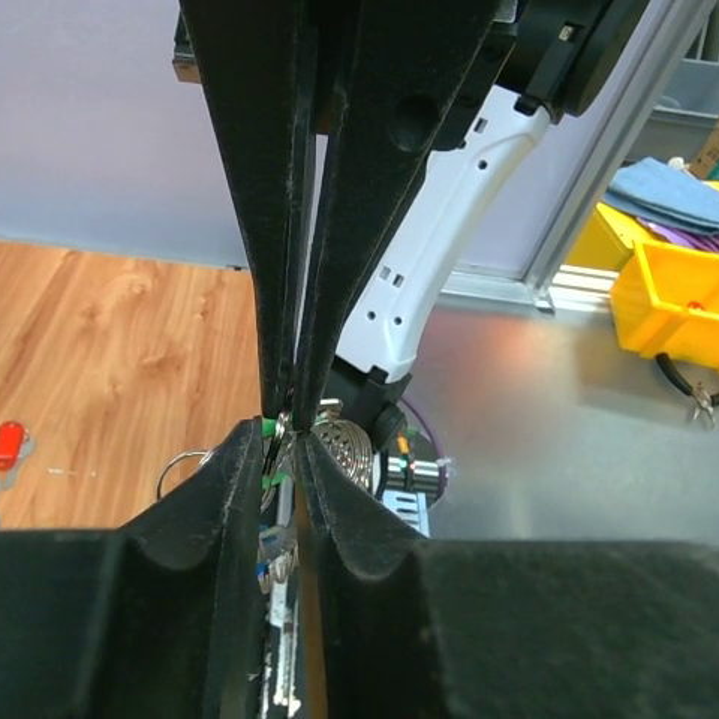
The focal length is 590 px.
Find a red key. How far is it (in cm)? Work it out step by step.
Position in the image: (5, 453)
Endpoints: (0, 470), (13, 423)
Size in the image = √((13 - 0)² + (470 - 423)²) = 49 px
Real size ≈ 4.4 cm
Depth = focal length × real size / size in the image = 590 × 4.4 / 49 = 53.0 cm
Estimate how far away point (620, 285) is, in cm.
68.9
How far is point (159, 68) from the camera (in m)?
0.590
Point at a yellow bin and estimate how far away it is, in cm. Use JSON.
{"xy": [670, 313], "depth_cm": 60.8}
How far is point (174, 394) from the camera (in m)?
0.570
